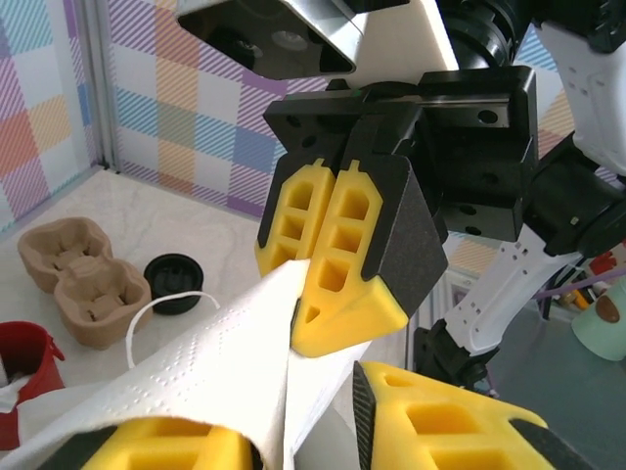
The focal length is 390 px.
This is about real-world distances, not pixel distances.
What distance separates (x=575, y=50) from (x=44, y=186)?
84.4cm

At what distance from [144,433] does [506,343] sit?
0.801 meters

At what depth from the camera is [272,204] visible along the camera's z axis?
14.6 cm

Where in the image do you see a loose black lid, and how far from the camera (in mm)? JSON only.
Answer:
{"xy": [174, 275], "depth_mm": 616}

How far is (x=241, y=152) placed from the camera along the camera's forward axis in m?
0.823

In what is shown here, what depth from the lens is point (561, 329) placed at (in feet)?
2.599

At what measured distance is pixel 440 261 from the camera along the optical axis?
146mm

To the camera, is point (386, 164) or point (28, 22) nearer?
point (386, 164)

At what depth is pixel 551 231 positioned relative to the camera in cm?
37.7

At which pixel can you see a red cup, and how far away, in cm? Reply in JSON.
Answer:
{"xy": [20, 362], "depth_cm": 44.9}

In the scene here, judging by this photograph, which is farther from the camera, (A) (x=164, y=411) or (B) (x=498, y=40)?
(B) (x=498, y=40)

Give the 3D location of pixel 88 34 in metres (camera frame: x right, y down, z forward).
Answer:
(-0.405, -0.373, 0.703)

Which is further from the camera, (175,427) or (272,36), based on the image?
(272,36)

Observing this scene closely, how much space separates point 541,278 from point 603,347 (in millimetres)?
486

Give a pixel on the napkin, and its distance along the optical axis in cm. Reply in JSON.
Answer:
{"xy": [186, 372], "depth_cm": 6.9}

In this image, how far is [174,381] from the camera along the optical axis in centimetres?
6.8

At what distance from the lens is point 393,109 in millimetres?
126

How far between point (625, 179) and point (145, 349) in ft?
1.984

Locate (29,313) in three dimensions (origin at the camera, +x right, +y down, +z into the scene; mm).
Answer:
(-406, 114, 556)

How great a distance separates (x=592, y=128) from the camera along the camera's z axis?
0.982 feet

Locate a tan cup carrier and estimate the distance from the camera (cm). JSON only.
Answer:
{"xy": [83, 284], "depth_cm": 52.7}
